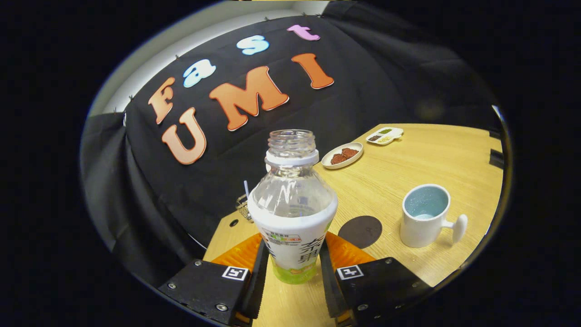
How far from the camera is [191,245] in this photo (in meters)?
0.65

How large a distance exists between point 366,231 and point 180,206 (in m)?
0.95

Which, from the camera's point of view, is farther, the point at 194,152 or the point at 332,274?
the point at 194,152

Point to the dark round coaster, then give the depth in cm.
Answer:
(360,231), 26.0 cm

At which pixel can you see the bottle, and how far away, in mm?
(292, 209), 81 mm

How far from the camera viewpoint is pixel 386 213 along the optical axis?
0.882 ft

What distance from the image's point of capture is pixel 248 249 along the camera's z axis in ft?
0.34

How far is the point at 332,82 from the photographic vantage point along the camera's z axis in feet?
2.36

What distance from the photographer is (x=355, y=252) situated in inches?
3.70

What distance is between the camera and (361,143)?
2.136ft

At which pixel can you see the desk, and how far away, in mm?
[408,154], 385 mm

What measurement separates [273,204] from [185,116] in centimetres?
86.5

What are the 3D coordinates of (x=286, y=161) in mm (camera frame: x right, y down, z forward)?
(-4, -5, 80)

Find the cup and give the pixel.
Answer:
(426, 216)

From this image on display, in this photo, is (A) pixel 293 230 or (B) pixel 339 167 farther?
(B) pixel 339 167

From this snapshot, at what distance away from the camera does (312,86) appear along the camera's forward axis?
0.70m

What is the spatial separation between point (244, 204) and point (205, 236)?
58.6 centimetres

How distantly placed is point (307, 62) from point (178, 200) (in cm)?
121.8

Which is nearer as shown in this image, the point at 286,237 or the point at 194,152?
the point at 286,237

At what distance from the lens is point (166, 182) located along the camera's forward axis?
644 millimetres

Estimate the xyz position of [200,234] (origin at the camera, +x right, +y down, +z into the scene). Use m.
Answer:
(-0.615, 0.486, 0.746)
